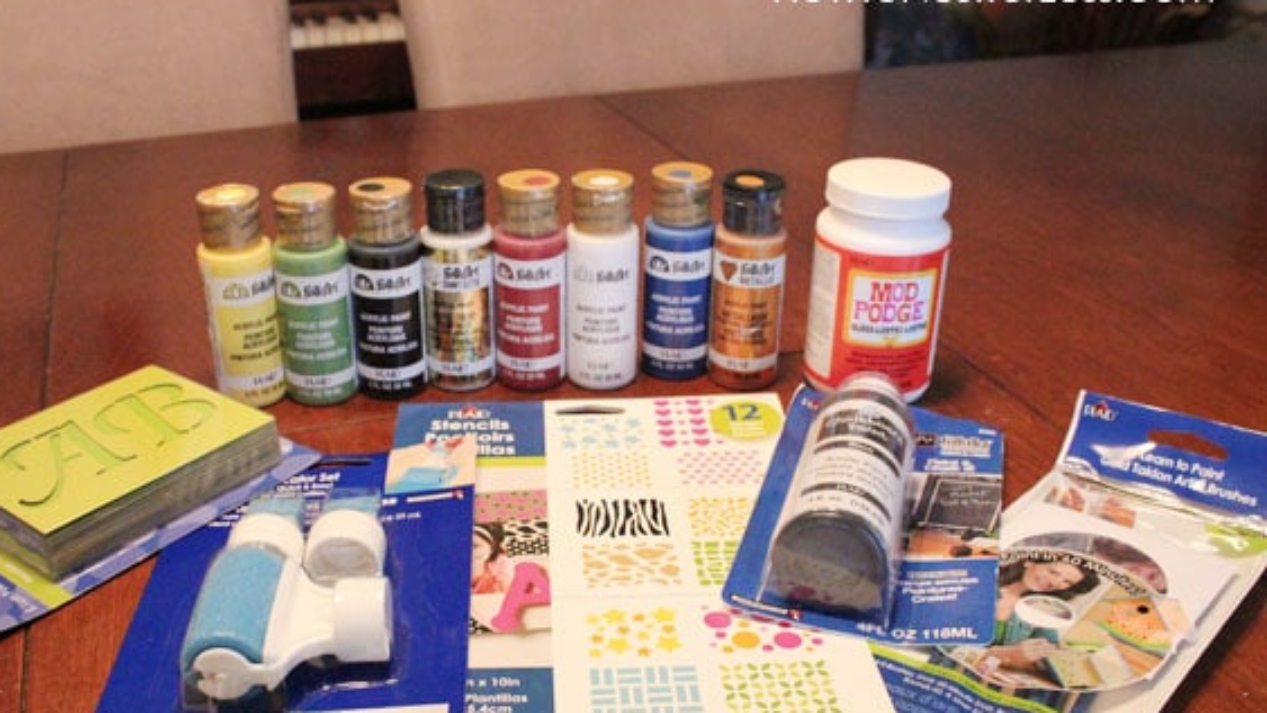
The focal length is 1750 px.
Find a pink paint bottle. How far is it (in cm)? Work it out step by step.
Location: (529, 282)
Edges: (527, 169), (532, 390)
Span in pixels = sqrt((532 - 527)^2 + (390 - 169)^2) = 221 px
Actual span ≈ 10.2 cm
Depth = focal length * actual span / span in pixels = 1750 * 10.2 / 221 = 80.8 cm
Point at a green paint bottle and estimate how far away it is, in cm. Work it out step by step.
Location: (313, 295)
Edges: (302, 183), (325, 403)
Span in pixels = sqrt((325 - 302)^2 + (403 - 183)^2) = 221 px
Actual span ≈ 10.1 cm
Depth = focal length * actual span / span in pixels = 1750 * 10.1 / 221 = 80.0 cm
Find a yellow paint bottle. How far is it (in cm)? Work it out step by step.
Location: (239, 295)
Edges: (223, 185), (255, 405)
Span in pixels = sqrt((255 - 223)^2 + (405 - 185)^2) = 222 px
Actual span ≈ 10.1 cm
Depth = focal length * actual span / span in pixels = 1750 * 10.1 / 222 = 79.6 cm
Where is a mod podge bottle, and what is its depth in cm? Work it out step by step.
Location: (878, 273)
Edges: (867, 369), (894, 158)
Span in pixels = sqrt((894 - 867)^2 + (369 - 158)^2) = 213 px
Actual span ≈ 9.5 cm
Depth = focal length * actual span / span in pixels = 1750 * 9.5 / 213 = 78.1 cm
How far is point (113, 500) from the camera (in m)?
0.710
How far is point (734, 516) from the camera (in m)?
0.730
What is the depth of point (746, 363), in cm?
82.9
